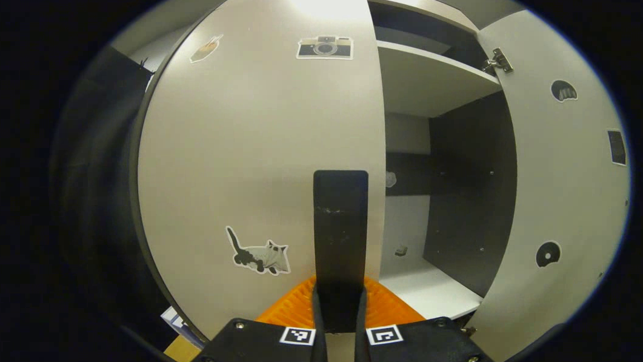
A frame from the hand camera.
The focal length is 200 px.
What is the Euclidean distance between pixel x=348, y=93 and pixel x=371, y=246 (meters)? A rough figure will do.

0.13

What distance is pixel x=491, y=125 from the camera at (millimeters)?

209

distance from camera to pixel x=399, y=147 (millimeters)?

419

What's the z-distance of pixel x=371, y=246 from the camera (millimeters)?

133

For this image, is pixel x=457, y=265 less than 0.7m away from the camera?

yes

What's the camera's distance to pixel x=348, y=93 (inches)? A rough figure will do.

5

